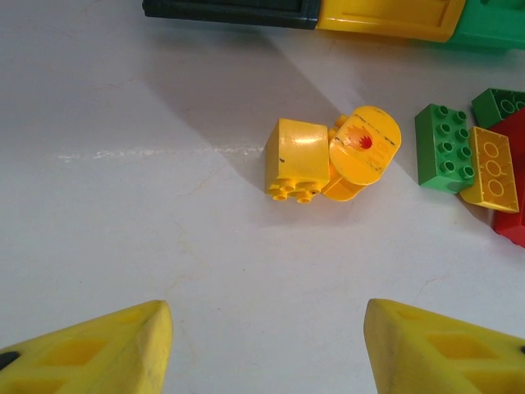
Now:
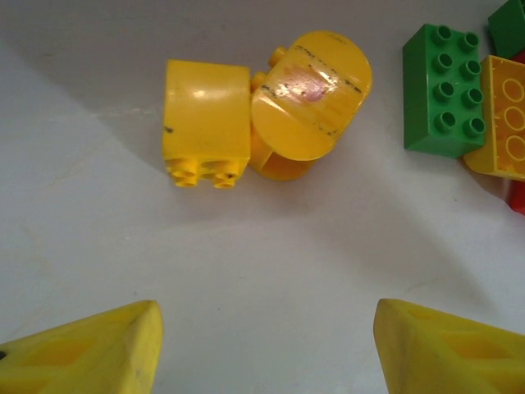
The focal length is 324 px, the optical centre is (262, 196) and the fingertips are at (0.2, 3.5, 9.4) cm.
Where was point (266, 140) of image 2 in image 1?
[338, 170]
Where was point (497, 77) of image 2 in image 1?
[480, 140]
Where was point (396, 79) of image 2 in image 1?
[411, 138]
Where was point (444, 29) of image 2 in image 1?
[443, 108]
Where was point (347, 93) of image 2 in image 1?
[386, 145]
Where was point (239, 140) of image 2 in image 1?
[322, 169]
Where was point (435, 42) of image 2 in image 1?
[438, 115]
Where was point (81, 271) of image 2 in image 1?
[209, 251]
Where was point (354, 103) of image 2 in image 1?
[391, 152]
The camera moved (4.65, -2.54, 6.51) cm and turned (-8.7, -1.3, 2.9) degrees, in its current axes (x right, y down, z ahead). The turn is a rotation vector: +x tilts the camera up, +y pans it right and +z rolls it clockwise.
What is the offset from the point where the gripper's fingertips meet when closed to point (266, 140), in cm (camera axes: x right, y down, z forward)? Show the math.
Match in image 1: (338, 170)
Lens distortion: small
With the camera's turn undone = (338, 170) rotated by (8.7, 1.3, -2.9) degrees = (345, 115)
Parallax in x = 345 - 266 = 79 px
Pixels from centre = 345 - 262 = 83 px
Depth = (focal length · move right - pixels from centre · move ahead) / parallax = (324 · 4.65 - 83 · 6.51) / 79 = (1506.6 - 540.33) / 79 = 966.27 / 79 = 12.2 cm
Right of the camera = (x - centre x) · depth / focal length = (266 - 262) · 12.2 / 324 = 0.2 cm
Down from the camera = (y - centre y) · depth / focal length = (140 - 196) · 12.2 / 324 = -2.1 cm
From the fingertips = (right, down, depth) - fingertips = (0.2, -2.1, 12.2) - (0.2, 3.5, 9.4) = (0.0, -5.6, 2.8) cm
Is that point where the fingertips would close? no
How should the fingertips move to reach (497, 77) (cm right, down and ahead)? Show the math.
Match in image 1: (480, 140)
Lens distortion: small
With the camera's turn undone = (480, 140) rotated by (8.7, 1.3, -2.9) degrees = (496, 74)
Parallax in y = 74 - 77 = -3 px, too small to triangulate
Depth ≈ 16.5 cm
Right of the camera = (x - centre x) · depth / focal length = (497 - 262) · 16.5 / 324 = 12.0 cm
Down from the camera = (y - centre y) · depth / focal length = (77 - 196) · 16.5 / 324 = -6.1 cm
From the fingertips = (right, down, depth) - fingertips = (12.0, -6.1, 16.5) - (0.2, 3.5, 9.4) = (11.8, -9.6, 7.1) cm
Is that point where the fingertips would close? no
